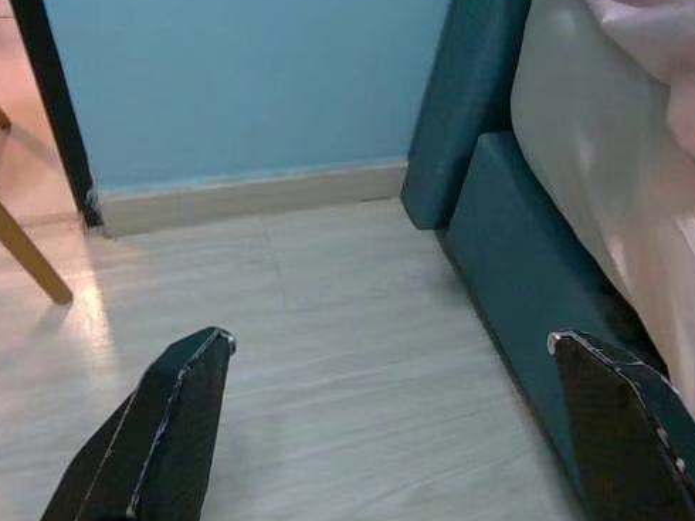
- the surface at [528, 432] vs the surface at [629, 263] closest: The surface at [629, 263].
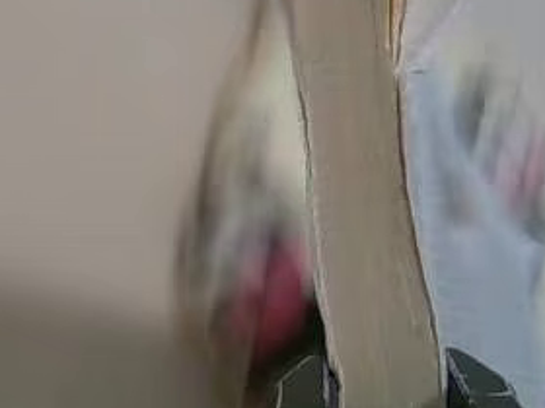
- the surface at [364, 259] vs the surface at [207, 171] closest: The surface at [364, 259].
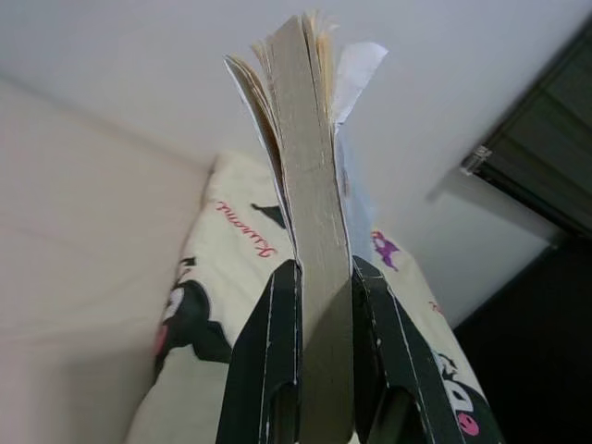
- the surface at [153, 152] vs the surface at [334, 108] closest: The surface at [334, 108].
